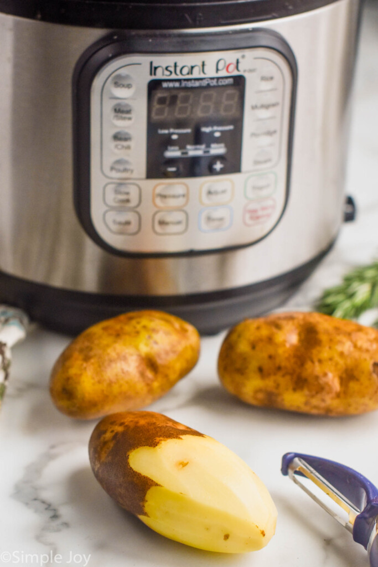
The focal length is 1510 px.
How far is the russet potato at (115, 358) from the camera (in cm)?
92.6
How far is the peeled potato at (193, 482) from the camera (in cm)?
83.4
